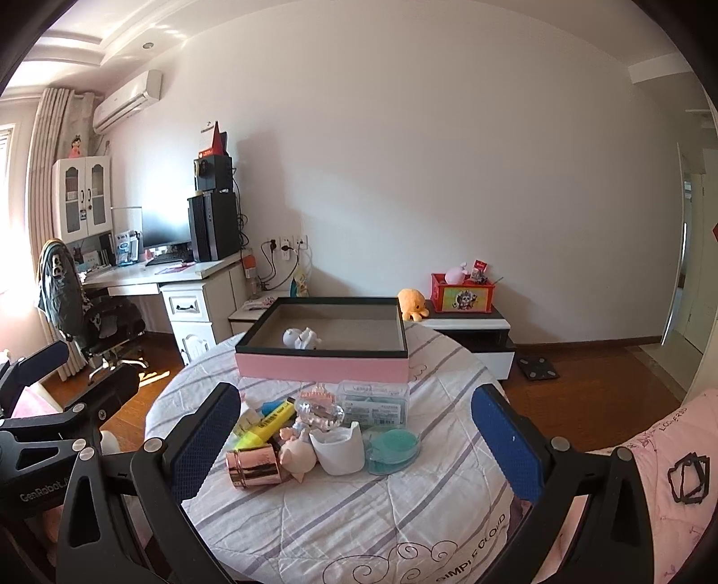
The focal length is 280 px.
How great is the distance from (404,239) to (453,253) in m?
0.300

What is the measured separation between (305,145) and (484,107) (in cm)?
110.8

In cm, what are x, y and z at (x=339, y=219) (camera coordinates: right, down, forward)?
(-8.0, -50.1, 152.7)

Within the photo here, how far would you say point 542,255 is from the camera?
4.786 ft

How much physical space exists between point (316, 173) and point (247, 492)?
5.092 feet

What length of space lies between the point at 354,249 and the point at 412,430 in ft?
4.440

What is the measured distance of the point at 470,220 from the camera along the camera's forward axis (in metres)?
1.450

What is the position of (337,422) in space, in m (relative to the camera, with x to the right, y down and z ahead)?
(-0.019, 0.134, 0.303)

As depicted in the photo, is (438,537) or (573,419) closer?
(438,537)

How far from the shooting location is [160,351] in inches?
72.07

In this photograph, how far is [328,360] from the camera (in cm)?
41.4

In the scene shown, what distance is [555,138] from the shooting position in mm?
1174

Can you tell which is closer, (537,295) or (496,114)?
(496,114)

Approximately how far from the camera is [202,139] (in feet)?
3.853

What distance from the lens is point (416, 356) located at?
48.6 cm

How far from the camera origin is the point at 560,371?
1449 mm

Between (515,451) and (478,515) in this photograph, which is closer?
(515,451)

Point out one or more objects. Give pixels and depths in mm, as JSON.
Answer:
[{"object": "round table", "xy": [341, 530], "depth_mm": 196}, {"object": "white cup", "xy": [337, 452], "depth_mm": 257}, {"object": "rose-gold cylinder", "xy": [254, 466], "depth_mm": 234}, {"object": "white figurine", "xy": [301, 338], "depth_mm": 466}, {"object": "pig figurine", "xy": [296, 455], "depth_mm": 251}, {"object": "yellow highlighter", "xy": [265, 426], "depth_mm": 301}]
